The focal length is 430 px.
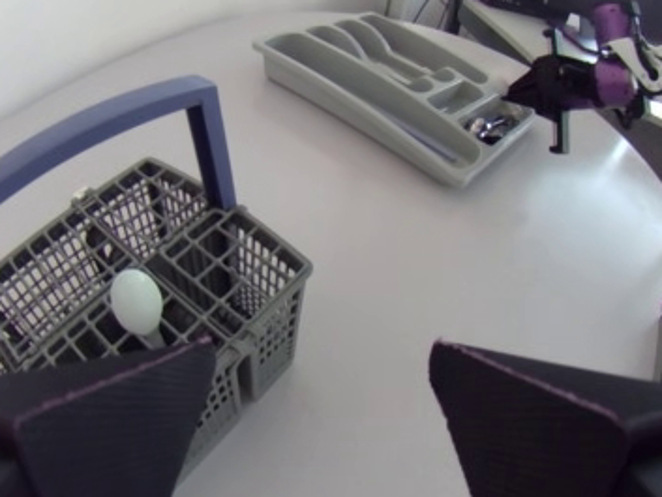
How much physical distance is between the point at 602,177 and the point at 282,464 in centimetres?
63.6

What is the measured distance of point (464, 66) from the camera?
2.166 feet

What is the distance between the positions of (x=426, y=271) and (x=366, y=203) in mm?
110

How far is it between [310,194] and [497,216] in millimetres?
235

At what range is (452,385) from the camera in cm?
9.1

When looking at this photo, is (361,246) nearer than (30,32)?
Yes

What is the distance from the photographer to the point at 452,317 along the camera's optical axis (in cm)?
40.7

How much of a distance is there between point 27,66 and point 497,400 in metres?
0.865

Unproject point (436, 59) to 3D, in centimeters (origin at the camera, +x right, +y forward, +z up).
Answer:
(18.9, 69.1, 33.7)

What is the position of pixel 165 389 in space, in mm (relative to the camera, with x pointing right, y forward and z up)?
(-32, 76, -28)

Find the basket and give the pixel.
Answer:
(209, 276)

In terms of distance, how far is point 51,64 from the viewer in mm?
622

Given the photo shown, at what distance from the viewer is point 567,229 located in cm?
50.3

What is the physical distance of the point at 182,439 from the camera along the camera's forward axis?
8.1 cm

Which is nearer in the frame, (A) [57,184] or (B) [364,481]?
(B) [364,481]

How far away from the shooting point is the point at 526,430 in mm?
62

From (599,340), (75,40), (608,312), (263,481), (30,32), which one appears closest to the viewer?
(263,481)

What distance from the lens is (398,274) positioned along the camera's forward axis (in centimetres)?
43.4
